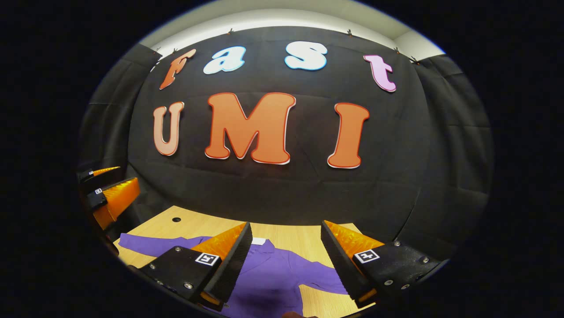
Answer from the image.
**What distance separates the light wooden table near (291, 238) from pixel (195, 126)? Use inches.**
28.1 inches

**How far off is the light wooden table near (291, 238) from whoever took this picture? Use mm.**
579 millimetres

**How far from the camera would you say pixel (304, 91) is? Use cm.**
47.4 centimetres

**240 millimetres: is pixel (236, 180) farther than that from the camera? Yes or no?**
yes

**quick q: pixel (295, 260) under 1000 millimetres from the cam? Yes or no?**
yes

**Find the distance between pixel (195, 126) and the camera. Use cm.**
51.6 centimetres

